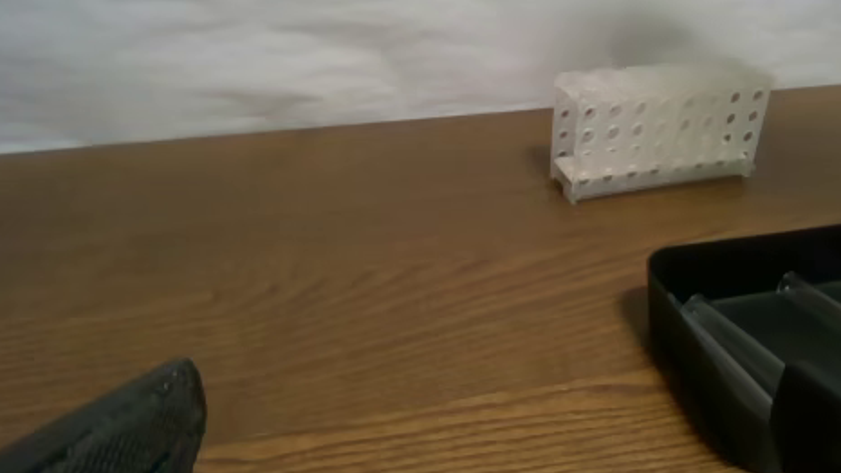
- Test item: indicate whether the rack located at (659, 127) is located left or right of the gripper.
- Right
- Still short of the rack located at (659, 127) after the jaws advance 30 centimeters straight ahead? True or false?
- True
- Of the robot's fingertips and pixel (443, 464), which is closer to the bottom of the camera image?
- Pixel (443, 464)
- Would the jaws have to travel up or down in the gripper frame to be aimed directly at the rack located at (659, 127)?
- Down
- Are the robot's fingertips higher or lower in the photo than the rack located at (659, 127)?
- Lower
